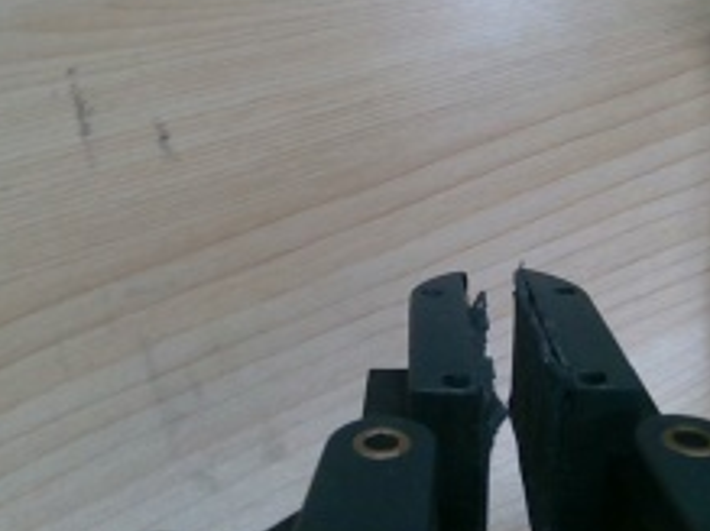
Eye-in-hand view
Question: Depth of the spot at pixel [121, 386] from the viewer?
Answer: Roughly 17.3 cm from the viewpoint.

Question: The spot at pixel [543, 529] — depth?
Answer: Approximately 8.1 cm.

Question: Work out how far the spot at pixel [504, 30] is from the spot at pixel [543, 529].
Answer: Roughly 19.2 cm.

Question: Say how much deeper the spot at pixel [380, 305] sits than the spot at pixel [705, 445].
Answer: Roughly 11.3 cm.

